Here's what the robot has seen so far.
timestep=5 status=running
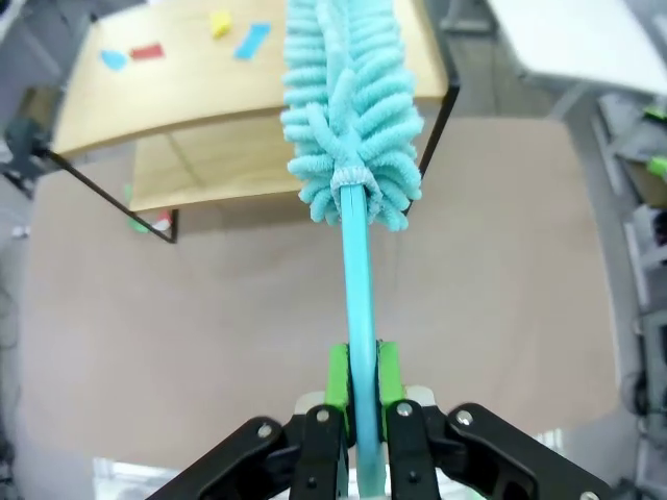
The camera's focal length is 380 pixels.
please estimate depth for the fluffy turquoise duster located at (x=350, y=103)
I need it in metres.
0.132 metres
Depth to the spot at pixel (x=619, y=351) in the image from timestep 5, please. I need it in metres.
1.459 metres
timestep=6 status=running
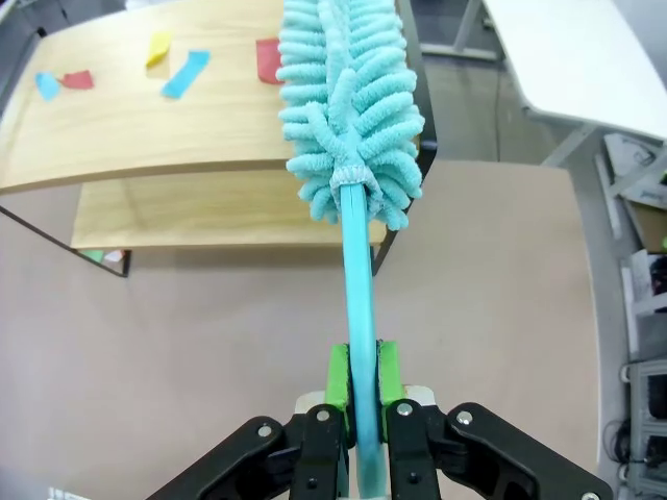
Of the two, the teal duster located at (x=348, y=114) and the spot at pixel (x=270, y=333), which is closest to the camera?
the teal duster located at (x=348, y=114)
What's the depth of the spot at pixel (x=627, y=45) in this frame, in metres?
0.792 metres
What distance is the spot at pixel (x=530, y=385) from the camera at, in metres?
0.525 metres
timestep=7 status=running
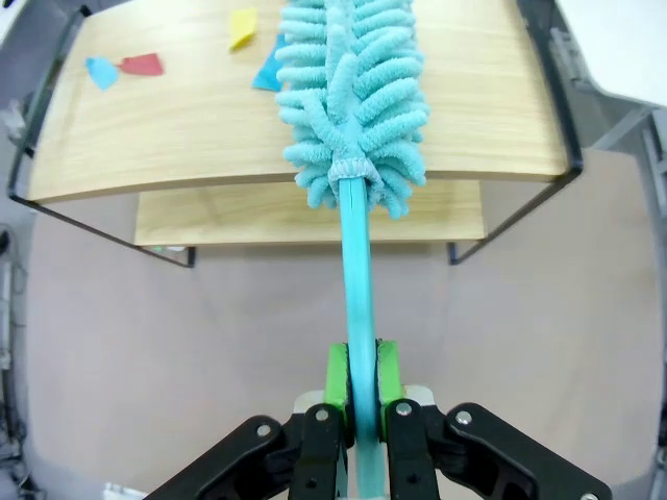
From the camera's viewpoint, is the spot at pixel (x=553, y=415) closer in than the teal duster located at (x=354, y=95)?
no
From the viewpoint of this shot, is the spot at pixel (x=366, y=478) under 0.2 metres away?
yes
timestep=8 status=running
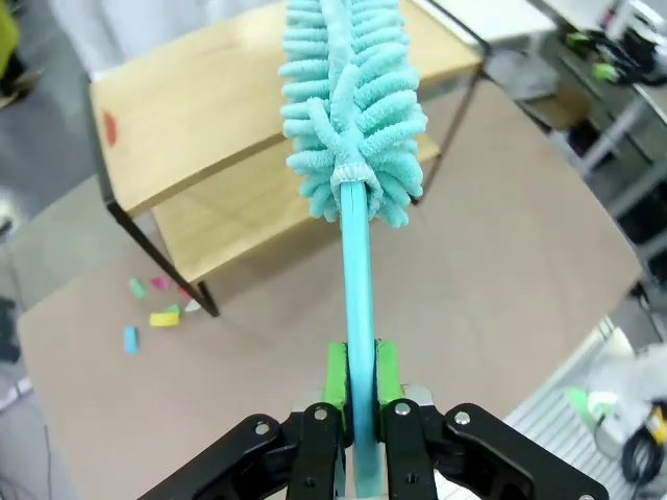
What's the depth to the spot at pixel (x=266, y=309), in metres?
0.591 metres
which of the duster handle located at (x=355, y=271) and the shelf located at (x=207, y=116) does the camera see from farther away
the shelf
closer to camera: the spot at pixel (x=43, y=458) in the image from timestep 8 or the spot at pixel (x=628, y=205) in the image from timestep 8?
the spot at pixel (x=43, y=458) in the image from timestep 8
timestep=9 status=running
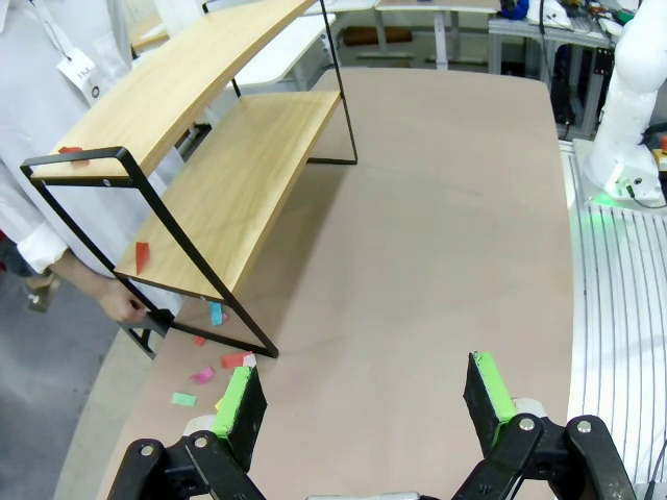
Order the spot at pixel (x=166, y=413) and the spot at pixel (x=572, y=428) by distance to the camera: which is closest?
the spot at pixel (x=572, y=428)
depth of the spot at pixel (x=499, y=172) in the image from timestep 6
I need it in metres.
0.621 metres
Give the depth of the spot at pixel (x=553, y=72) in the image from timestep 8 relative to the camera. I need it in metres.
2.086 metres
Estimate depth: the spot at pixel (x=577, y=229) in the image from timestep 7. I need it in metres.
0.527 metres
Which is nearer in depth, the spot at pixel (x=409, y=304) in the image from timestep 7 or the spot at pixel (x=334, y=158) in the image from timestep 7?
the spot at pixel (x=334, y=158) in the image from timestep 7
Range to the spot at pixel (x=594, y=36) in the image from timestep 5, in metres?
0.763 metres
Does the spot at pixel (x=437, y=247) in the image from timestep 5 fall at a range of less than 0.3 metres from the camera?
no
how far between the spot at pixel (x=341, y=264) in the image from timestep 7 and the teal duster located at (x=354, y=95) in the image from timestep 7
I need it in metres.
0.419 metres
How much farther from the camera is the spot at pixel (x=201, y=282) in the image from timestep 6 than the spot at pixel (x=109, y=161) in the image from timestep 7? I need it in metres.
0.333 metres
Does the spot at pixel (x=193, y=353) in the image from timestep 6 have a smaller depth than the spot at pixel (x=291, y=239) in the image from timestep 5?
yes
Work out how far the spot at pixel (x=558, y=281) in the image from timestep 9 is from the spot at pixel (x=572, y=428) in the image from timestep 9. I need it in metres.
0.479 metres
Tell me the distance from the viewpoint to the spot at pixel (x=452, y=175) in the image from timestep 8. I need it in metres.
0.707 metres
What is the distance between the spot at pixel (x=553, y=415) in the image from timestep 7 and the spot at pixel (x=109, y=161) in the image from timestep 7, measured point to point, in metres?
0.631 metres
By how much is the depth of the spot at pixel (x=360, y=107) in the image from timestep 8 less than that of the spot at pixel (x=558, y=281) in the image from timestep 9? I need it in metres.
0.356 metres
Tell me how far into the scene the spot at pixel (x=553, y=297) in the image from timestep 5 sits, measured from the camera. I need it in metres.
0.597 metres
